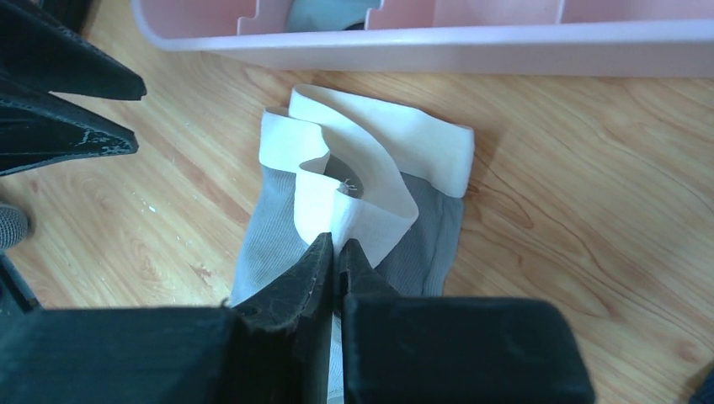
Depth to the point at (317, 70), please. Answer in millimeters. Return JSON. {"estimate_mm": 223}
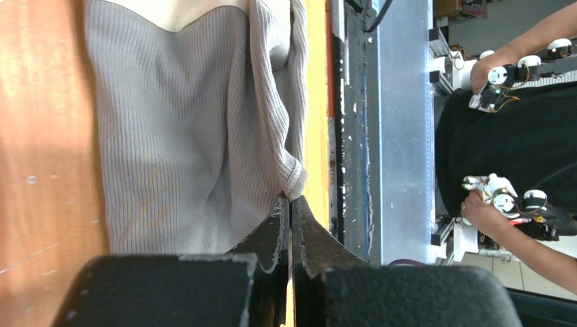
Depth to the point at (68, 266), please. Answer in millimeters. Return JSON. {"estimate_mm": 129}
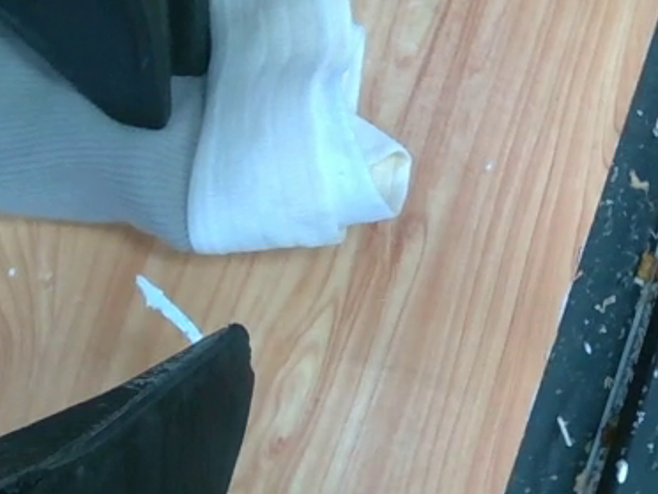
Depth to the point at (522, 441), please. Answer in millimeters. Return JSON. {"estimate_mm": 260}
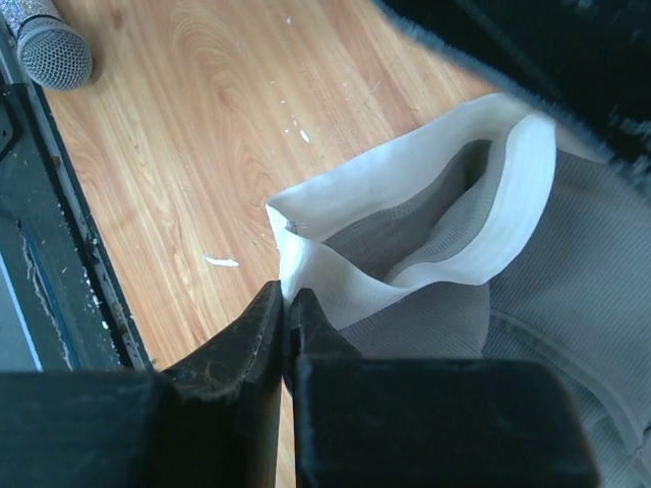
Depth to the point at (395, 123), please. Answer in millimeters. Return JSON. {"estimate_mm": 236}
